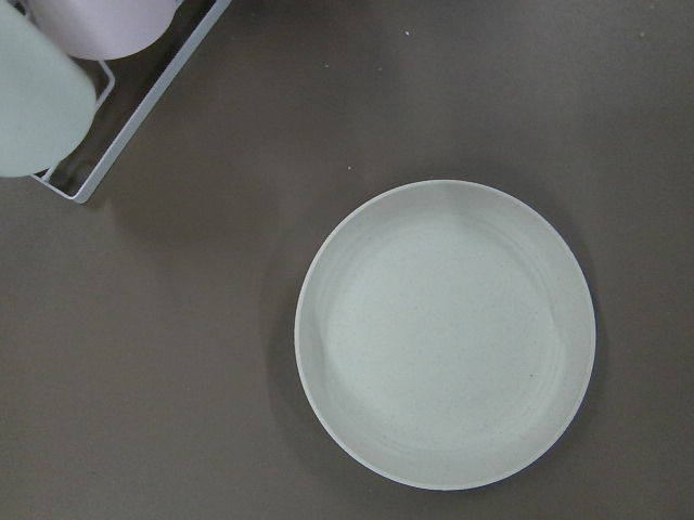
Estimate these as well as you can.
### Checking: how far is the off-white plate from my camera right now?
35.4 cm.

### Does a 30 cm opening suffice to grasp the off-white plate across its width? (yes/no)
Yes.

